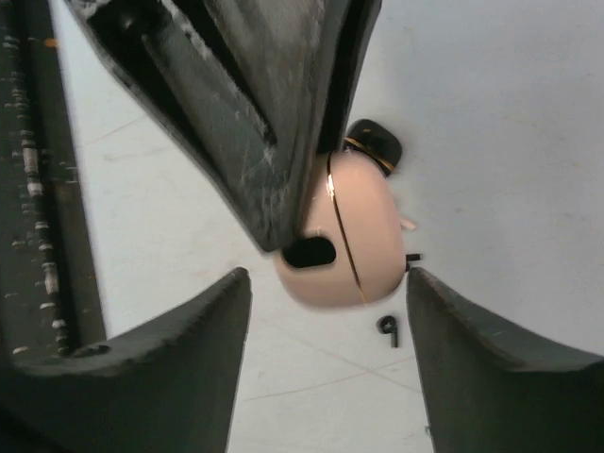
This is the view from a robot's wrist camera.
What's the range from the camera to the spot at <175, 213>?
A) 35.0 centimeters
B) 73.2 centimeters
A)
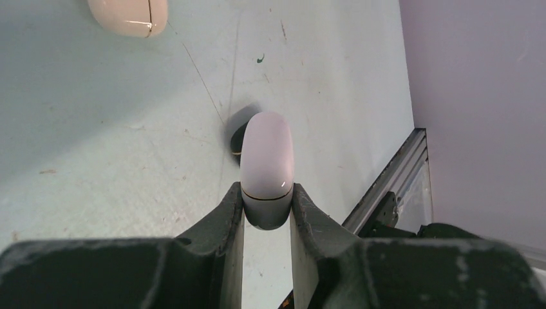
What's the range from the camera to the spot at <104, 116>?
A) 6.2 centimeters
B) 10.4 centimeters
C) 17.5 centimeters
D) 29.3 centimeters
C)
